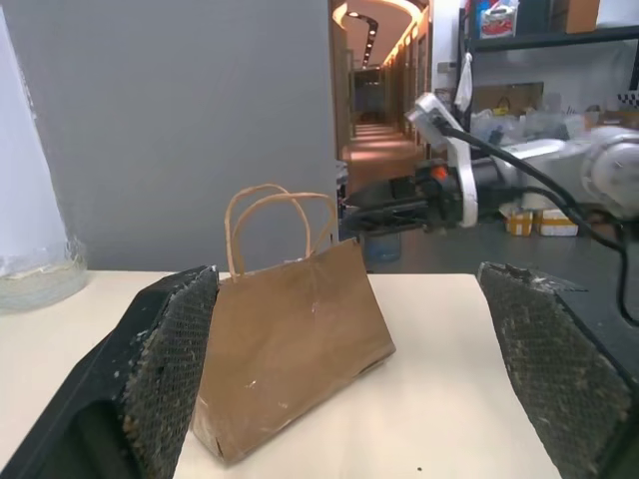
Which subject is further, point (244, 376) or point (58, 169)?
point (58, 169)

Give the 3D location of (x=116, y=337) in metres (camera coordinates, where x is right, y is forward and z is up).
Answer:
(-0.034, 0.066, -0.016)

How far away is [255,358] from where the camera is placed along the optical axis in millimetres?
356

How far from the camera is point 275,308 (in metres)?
0.377

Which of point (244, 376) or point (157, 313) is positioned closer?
point (157, 313)

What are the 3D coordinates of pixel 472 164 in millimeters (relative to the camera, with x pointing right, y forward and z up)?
(129, 328, 65)

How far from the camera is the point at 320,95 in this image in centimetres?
71.3

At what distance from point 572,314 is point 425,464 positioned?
29.4cm

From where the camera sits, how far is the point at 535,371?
78mm

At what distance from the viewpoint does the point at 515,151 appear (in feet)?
1.061

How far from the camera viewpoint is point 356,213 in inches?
14.42

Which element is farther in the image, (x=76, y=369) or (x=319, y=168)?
(x=319, y=168)

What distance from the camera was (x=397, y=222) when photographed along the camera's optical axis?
35.2 centimetres

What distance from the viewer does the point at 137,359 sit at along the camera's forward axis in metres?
0.062

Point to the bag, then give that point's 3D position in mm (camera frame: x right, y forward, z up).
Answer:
(289, 339), at (-28, 378, -94)

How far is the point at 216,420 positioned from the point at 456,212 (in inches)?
10.30

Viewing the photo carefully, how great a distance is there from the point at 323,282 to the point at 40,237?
0.651m

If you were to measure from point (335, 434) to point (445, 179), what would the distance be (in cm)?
23.9
